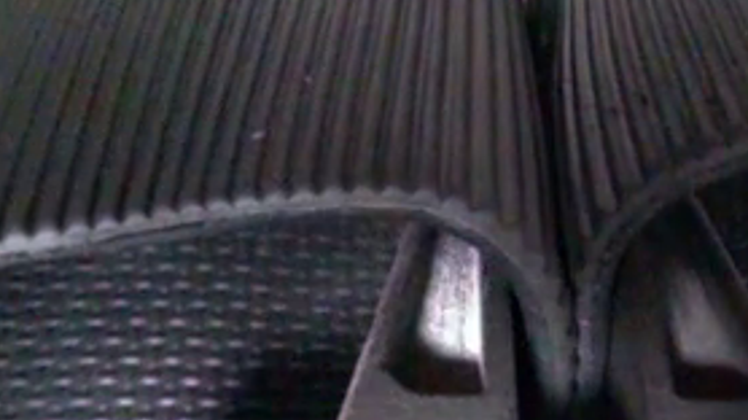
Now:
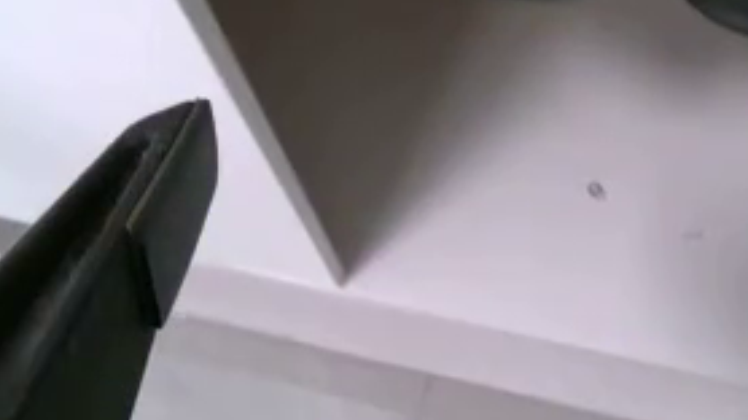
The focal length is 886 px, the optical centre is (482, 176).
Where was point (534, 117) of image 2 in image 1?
out of view
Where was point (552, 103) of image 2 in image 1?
out of view
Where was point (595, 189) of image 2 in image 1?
out of view
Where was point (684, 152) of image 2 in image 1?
out of view
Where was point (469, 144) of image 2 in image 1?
out of view
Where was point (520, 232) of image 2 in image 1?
out of view
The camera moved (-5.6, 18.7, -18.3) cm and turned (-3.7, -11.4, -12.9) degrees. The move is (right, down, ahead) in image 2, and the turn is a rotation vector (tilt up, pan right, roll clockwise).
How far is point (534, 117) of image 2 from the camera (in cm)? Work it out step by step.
Same point in image 1: out of view, so can't triangulate
Depth ~ 44.7 cm
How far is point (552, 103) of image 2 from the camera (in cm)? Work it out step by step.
Same point in image 1: out of view, so can't triangulate
Depth ~ 44.8 cm
